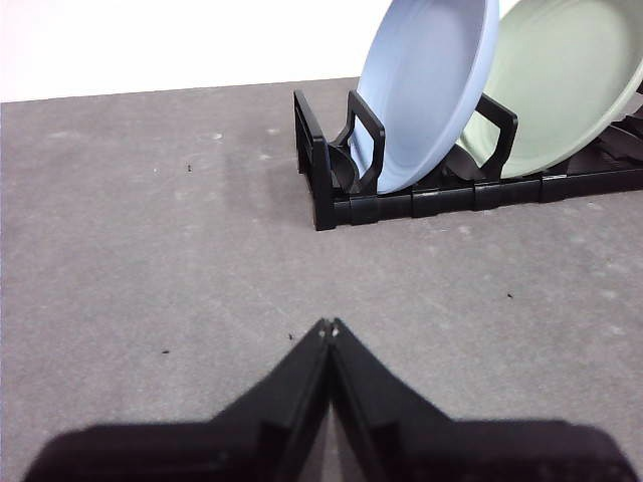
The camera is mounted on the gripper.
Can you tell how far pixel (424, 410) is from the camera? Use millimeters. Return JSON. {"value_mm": 82}
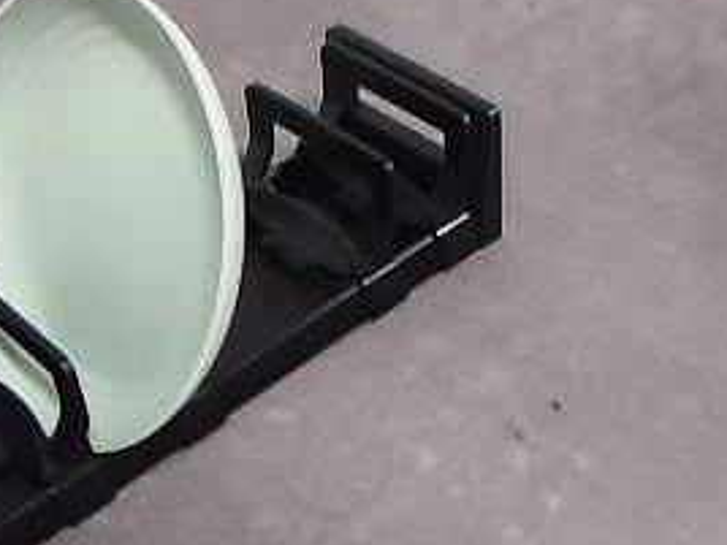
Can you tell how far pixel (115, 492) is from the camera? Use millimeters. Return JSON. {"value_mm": 531}
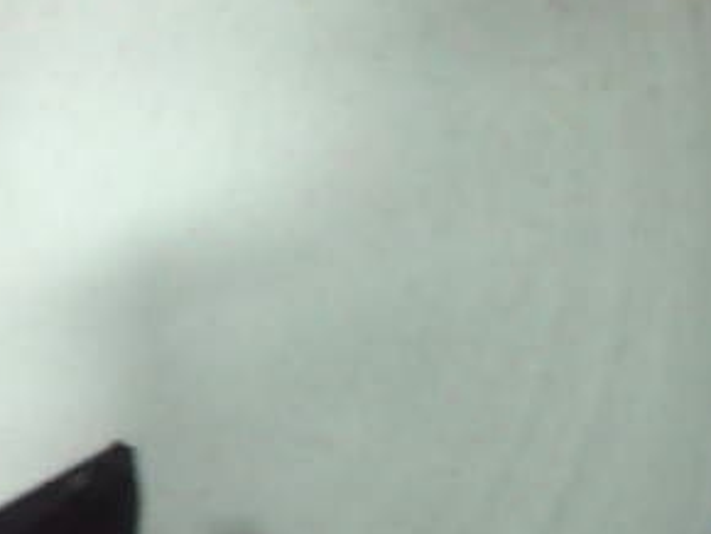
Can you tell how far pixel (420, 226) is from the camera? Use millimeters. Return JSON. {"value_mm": 147}
